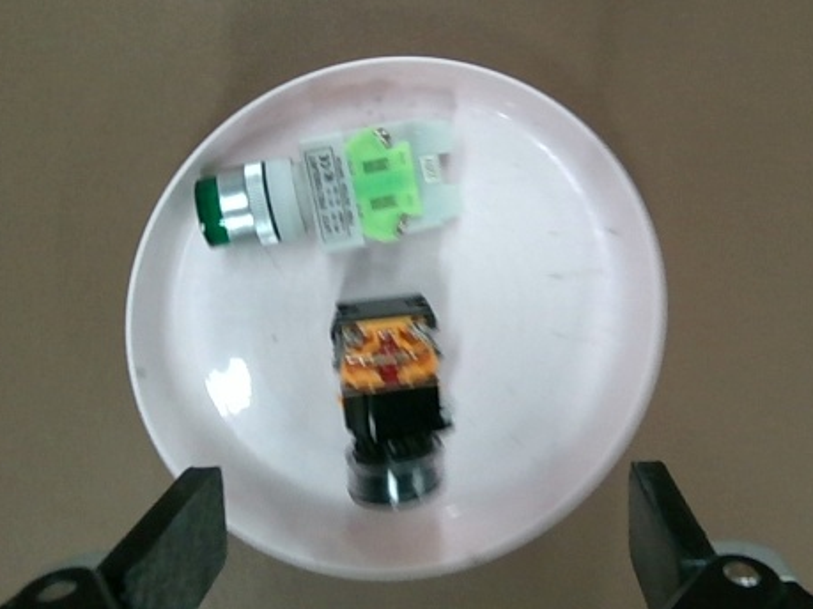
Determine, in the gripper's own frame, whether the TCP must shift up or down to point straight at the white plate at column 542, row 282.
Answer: up
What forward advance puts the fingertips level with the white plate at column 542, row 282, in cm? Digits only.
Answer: 9.7
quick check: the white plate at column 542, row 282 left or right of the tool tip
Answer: right
